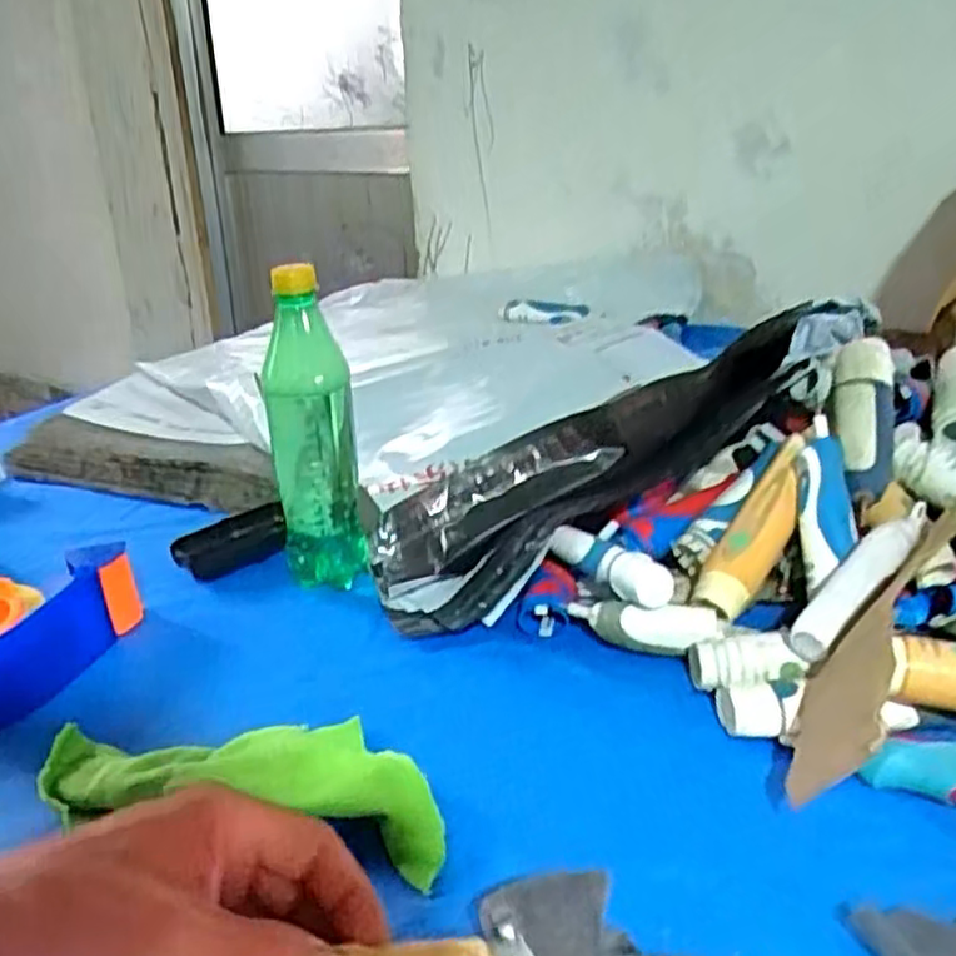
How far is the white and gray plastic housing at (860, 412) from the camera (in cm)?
59.4
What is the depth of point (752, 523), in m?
0.564
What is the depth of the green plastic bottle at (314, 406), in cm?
63.2
